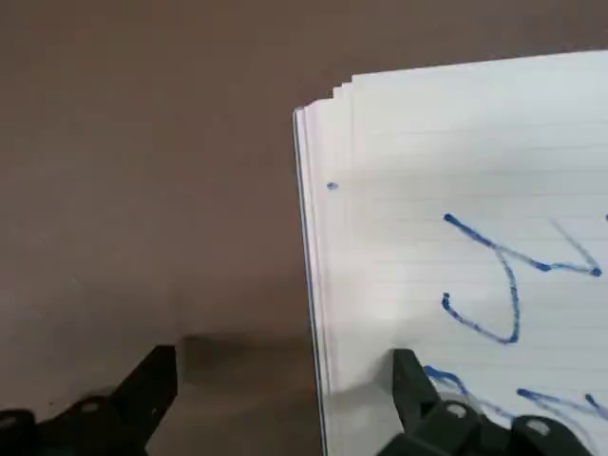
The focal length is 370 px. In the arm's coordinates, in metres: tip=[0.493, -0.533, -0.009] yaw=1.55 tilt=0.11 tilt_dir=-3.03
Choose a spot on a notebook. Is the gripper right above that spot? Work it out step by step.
Notebook: at (454, 180)
Spot straight below the gripper: (286, 352)
Gap right in the image ≈ 0.064 m
Gap up in the image ≈ 0.070 m
Image right, in the arm's axes = (cos(yaw), sin(yaw)) = (cos(1.55), sin(1.55)) = (0.021, 1.000)
Image up, in the arm's axes = (-sin(yaw), cos(yaw)) = (-1.000, 0.021)
Move = gap right × image right + gap up × image up = 0.064 × (0.021, 1.000) + 0.070 × (-1.000, 0.021) = (-0.069, 0.065) m
New position = tip + move = (0.493, -0.533) + (-0.069, 0.065) = (0.424, -0.468) m
Length of the move = √((-0.069)² + 0.065²) = 0.095 m
Lined up (within 0.02 m)? 0.095 ≥ 0.02, so no
